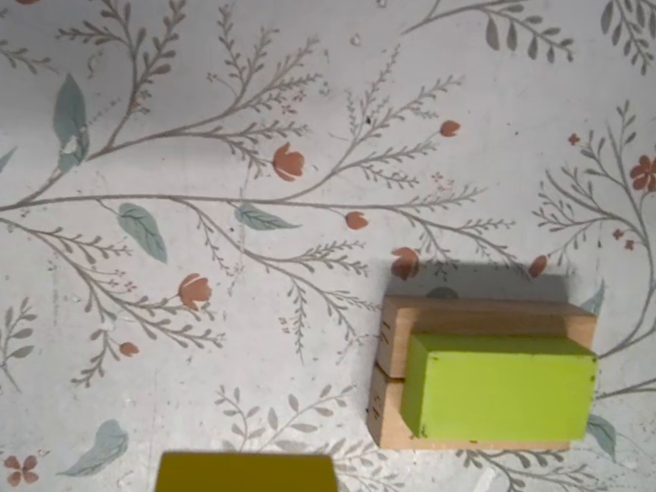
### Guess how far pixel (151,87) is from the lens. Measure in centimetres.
approx. 16.4 centimeters

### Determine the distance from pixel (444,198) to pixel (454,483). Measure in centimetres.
approx. 11.0 centimeters

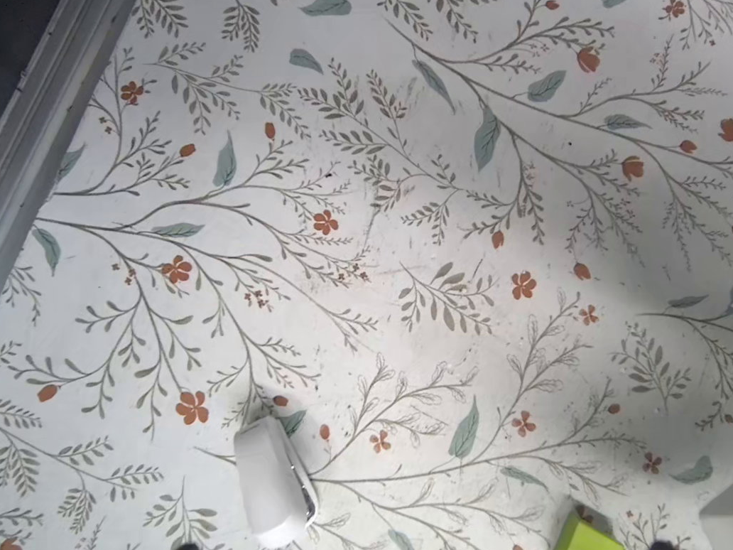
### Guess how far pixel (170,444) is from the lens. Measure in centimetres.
approx. 28.6 centimeters

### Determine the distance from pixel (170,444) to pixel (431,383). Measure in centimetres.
approx. 15.4 centimeters

